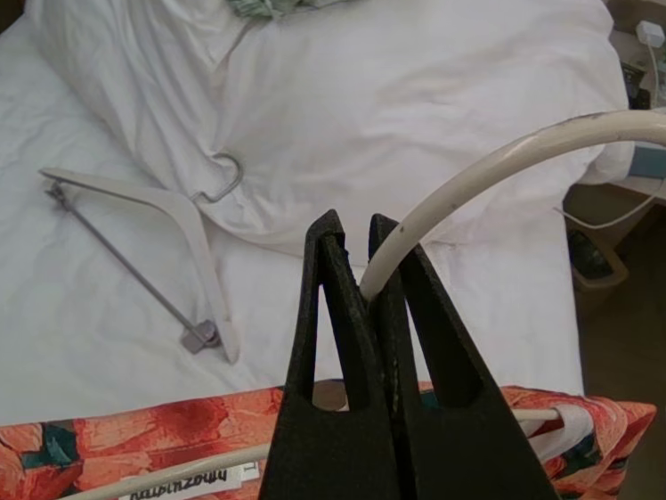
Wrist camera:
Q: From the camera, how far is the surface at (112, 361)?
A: 30.1 in
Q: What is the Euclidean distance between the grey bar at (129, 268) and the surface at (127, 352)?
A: 5.5 in
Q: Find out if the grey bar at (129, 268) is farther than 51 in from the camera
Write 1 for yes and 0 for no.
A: 0
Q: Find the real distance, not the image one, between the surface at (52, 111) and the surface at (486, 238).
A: 31.7 in
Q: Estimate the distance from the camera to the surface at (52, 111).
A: 40.3 in
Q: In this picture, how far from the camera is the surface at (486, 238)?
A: 39.8 in
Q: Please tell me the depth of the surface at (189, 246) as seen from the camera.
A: 33.5 in
